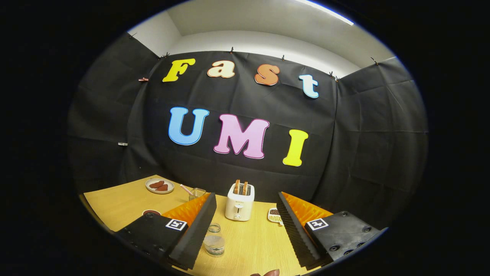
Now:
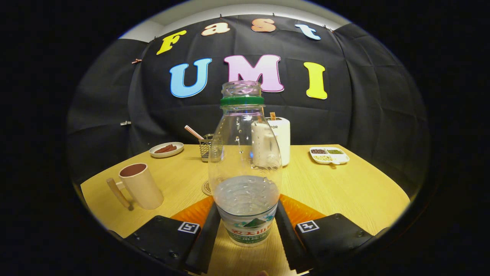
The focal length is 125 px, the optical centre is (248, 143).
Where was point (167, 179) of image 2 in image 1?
hidden
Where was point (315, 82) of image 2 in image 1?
[293, 151]
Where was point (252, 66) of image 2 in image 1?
[242, 130]
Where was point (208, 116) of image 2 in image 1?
[197, 167]
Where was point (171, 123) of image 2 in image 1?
[164, 159]
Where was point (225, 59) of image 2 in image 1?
[220, 116]
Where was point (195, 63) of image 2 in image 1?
[194, 111]
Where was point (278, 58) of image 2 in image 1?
[267, 124]
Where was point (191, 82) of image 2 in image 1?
[187, 131]
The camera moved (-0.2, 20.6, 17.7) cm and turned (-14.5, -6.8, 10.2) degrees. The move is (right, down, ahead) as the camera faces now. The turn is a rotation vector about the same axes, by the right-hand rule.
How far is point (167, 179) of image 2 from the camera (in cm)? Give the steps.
Match in image 1: hidden, so can't triangulate
Estimated depth ≈ 31.7 cm
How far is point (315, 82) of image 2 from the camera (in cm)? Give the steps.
Match in image 1: (293, 151)
Lens distortion: too large to triangulate
Estimated depth ≈ 58.2 cm
